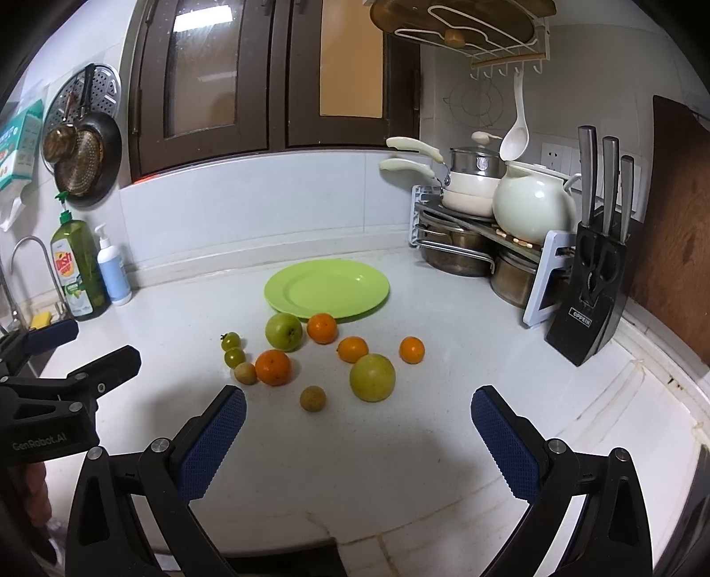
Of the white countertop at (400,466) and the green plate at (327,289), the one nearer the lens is the white countertop.
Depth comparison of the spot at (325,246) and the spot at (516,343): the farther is the spot at (325,246).
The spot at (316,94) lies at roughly 50.8 cm from the camera.
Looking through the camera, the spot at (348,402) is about 28.5 cm away.
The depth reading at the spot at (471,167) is 48.0 cm.
